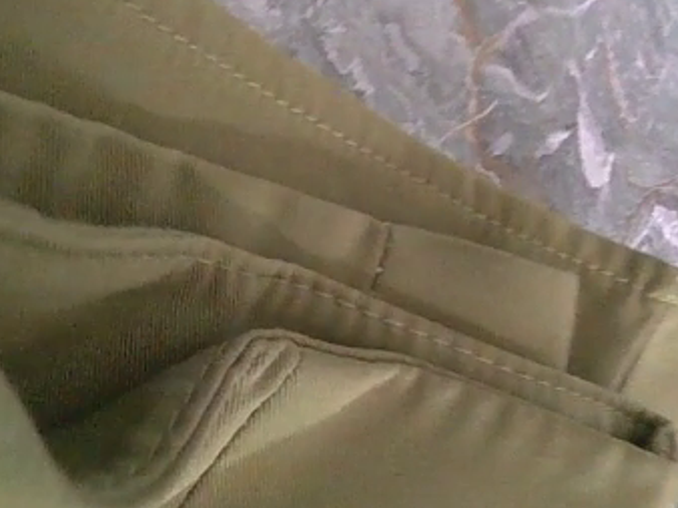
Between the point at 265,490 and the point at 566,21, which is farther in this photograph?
the point at 566,21

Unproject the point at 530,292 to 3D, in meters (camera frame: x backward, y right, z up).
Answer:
(-0.134, 0.033, -0.006)

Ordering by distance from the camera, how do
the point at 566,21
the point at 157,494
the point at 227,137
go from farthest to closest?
the point at 566,21
the point at 227,137
the point at 157,494

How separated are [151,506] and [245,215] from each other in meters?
0.042

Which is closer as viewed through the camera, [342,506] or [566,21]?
[342,506]

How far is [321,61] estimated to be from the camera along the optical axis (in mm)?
155

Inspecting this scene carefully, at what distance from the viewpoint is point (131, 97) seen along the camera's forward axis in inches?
4.29

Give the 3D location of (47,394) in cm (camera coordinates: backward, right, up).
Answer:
(-10.3, -3.8, -1.8)

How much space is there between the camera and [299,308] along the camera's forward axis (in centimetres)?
11.4

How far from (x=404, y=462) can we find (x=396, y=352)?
1.6 cm

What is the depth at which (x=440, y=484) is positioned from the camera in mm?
117

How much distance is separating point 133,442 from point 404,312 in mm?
44

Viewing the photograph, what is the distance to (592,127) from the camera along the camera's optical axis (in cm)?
22.4

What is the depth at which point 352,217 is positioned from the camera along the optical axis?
0.124 metres

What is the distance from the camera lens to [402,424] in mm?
116

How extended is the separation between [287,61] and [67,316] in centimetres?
5.1

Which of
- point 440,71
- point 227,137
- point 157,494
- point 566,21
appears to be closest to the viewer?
point 157,494

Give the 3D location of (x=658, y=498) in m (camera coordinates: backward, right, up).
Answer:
(-0.127, 0.051, -0.039)

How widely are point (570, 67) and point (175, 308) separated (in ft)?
0.482

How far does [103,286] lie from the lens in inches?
3.98

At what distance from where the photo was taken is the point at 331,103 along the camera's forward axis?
126 mm

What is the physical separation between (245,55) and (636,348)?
86mm

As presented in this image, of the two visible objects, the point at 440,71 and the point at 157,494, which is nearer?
the point at 157,494
